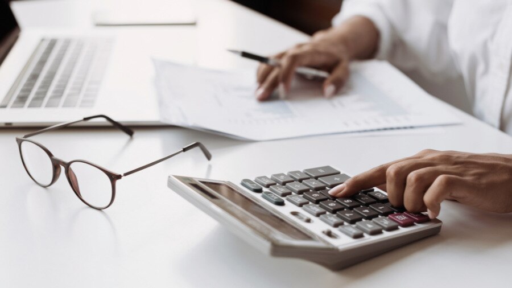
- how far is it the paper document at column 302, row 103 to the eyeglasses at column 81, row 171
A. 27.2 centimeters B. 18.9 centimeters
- A
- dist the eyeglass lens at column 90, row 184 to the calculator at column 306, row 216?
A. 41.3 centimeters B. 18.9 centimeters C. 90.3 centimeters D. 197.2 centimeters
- B
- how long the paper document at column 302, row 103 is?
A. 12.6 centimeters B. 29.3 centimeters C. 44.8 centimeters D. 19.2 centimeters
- B
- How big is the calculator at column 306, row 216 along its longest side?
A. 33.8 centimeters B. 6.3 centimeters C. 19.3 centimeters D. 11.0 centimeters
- C
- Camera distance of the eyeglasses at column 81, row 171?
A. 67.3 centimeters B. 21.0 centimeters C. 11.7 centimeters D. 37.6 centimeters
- A
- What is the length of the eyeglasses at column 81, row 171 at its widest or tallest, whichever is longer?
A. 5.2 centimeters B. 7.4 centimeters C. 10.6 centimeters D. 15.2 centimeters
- D
